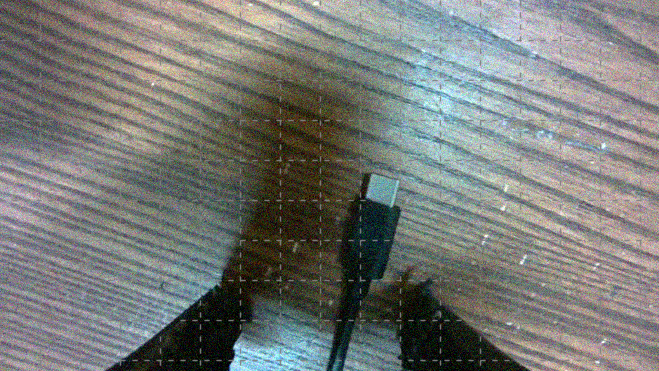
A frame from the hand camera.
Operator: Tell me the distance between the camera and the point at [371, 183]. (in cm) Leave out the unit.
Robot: 9.3
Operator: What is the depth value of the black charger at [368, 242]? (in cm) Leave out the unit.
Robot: 9.4
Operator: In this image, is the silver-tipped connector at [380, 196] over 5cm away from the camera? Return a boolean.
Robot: true
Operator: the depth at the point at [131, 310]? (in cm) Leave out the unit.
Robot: 10.1
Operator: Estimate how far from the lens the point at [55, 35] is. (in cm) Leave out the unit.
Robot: 9.0
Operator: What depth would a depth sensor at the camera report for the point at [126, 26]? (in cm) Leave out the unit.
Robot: 8.9
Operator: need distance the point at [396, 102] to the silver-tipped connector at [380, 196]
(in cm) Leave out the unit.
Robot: 2.6
